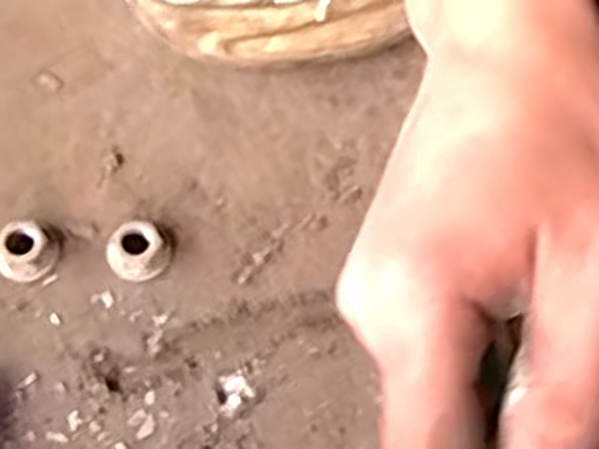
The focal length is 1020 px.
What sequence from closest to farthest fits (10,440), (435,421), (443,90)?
(435,421) → (443,90) → (10,440)

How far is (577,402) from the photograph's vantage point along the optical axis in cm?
20.9

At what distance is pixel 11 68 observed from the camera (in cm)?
44.7

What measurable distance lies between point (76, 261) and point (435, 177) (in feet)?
0.738

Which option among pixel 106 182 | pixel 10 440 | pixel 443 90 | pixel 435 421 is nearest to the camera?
pixel 435 421

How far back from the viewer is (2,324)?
0.401 metres

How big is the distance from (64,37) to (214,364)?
0.537ft

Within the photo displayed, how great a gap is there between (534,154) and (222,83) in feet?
0.807

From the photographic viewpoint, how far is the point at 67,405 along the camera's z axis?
1.282ft

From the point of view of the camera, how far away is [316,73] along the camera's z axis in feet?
1.465

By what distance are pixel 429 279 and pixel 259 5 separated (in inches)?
9.05

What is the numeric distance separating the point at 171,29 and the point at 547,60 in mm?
232

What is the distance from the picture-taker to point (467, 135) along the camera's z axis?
22.5cm

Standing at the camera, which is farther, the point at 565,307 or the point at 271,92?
the point at 271,92

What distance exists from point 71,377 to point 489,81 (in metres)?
0.228

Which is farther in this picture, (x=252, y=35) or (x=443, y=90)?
(x=252, y=35)

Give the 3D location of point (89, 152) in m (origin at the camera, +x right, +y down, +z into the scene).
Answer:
(-0.088, -0.030, 0.431)

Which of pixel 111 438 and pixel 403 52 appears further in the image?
pixel 403 52

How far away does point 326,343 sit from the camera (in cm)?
40.0

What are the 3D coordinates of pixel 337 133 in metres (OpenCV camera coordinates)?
(0.016, -0.039, 0.437)

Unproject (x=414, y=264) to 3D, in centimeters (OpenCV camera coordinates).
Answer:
(2.5, 0.9, 21.6)

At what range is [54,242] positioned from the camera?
1.357 ft

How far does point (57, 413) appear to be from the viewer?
0.389 m
